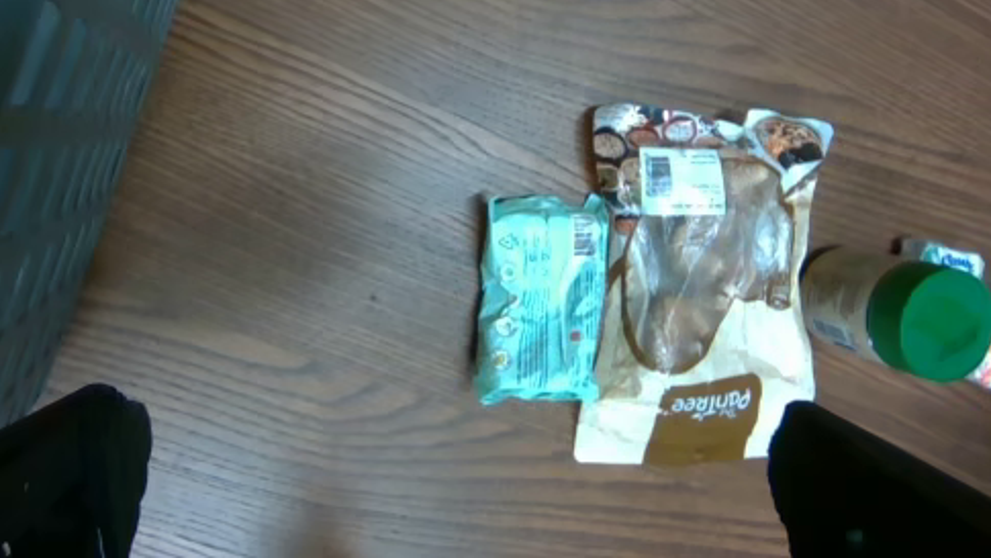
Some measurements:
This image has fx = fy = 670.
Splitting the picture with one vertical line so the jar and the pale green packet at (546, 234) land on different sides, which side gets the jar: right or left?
right
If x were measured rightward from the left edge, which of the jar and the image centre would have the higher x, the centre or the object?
the object
